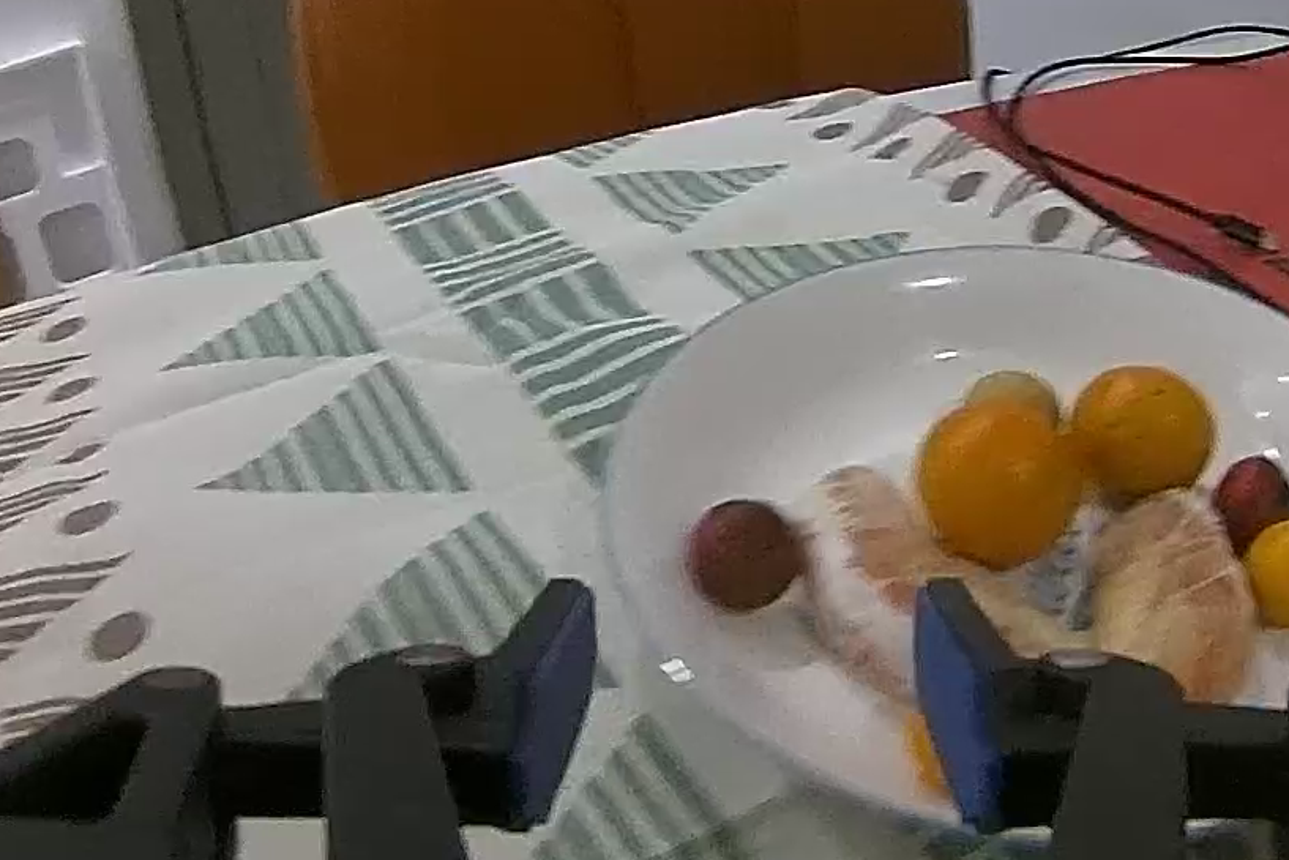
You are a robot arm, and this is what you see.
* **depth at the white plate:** 33 centimeters
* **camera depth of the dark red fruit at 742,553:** 26 centimeters
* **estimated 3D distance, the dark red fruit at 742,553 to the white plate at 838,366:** 8 centimeters
